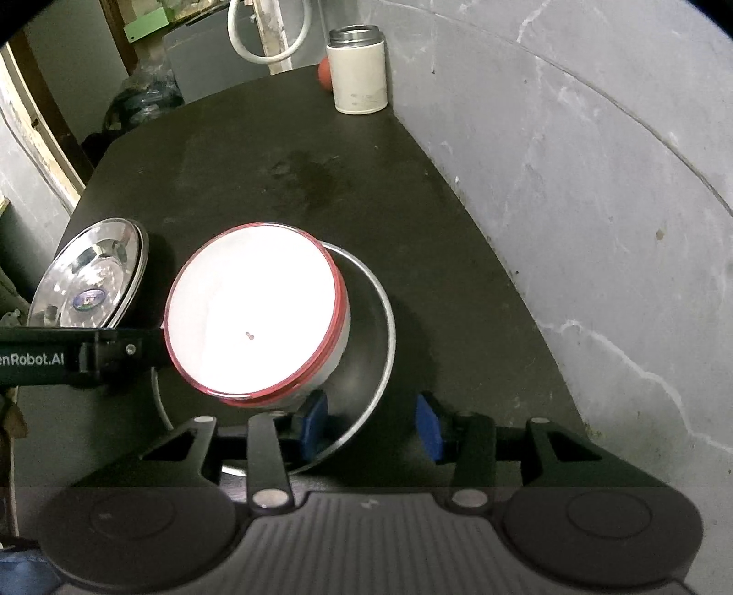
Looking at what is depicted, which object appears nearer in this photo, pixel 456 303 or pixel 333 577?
pixel 333 577

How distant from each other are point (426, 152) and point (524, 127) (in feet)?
0.555

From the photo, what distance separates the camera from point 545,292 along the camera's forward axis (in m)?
0.191

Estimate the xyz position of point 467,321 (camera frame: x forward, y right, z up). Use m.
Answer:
(0.206, 0.060, -0.003)

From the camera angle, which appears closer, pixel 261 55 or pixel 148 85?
pixel 261 55

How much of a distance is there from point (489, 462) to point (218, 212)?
0.997 ft

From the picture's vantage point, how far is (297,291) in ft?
0.418

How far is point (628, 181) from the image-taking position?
100mm

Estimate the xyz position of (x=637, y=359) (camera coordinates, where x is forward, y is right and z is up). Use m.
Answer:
(0.120, 0.123, -0.020)

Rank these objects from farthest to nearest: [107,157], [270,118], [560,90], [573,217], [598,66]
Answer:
[107,157]
[270,118]
[573,217]
[560,90]
[598,66]

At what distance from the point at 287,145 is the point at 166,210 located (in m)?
0.149

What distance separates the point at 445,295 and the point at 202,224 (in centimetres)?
22.3

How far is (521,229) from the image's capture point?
0.648 ft

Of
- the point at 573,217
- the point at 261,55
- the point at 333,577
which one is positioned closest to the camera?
the point at 333,577

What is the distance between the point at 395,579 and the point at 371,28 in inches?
16.86

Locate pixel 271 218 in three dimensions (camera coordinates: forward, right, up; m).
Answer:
(0.269, -0.084, 0.082)

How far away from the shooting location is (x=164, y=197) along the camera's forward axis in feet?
1.027

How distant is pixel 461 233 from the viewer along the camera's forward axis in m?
0.243

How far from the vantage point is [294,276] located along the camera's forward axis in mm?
131

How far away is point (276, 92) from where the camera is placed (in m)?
0.427

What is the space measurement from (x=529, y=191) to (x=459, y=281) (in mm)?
76

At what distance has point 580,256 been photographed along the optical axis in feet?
0.488

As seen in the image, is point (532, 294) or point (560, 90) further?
point (532, 294)
